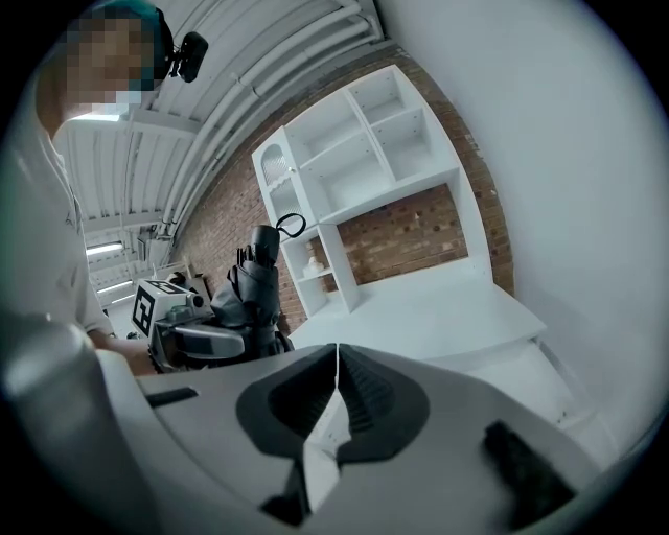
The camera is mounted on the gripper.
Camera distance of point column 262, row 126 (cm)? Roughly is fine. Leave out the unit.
119
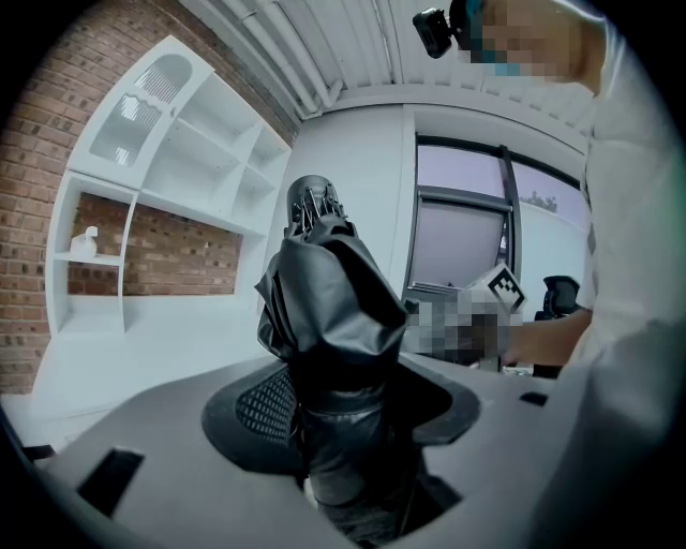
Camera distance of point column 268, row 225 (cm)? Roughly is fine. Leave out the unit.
97
